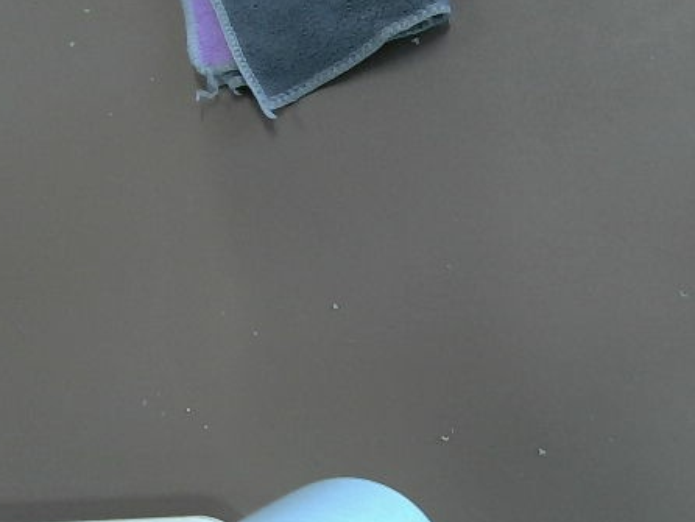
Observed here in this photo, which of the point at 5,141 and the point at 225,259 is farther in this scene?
the point at 5,141

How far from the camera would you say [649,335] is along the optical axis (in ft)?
1.058

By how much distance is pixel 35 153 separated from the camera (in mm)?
407

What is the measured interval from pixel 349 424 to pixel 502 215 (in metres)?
0.128

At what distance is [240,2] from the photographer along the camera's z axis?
0.367 m

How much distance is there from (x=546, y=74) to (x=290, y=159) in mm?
132

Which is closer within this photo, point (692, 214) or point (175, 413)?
point (692, 214)

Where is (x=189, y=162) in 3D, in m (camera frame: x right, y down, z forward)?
(-0.082, -0.051, 0.384)

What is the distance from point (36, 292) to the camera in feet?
1.330

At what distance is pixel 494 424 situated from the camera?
34.0 cm

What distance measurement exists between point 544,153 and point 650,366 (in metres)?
0.111

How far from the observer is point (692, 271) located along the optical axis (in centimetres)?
31.8

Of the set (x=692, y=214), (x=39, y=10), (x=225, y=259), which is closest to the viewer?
(x=692, y=214)

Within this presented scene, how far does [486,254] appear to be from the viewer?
1.124 feet

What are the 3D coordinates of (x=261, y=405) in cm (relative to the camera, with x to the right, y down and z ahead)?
(-4.4, 7.4, 37.1)

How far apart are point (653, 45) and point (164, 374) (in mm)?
291

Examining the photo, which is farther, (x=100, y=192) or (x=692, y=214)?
(x=100, y=192)

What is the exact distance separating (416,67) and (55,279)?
0.224 meters

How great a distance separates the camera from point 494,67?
1.128ft

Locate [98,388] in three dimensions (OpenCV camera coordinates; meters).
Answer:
(-0.132, 0.069, 0.395)

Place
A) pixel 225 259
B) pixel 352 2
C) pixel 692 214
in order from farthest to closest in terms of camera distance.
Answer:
pixel 225 259, pixel 352 2, pixel 692 214

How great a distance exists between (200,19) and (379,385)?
205 mm

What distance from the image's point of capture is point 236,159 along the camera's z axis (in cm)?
37.7
